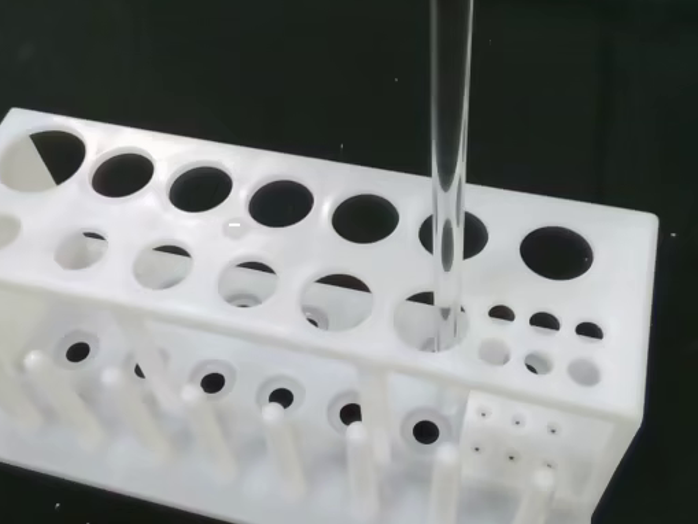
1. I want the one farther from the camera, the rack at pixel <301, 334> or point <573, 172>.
It's point <573, 172>.
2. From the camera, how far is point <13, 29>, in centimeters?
About 46.8cm from the camera.
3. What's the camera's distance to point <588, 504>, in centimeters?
Its depth is about 28.4cm.
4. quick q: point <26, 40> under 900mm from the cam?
yes
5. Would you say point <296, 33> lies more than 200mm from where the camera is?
yes
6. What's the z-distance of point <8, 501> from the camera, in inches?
Depth: 12.4in.
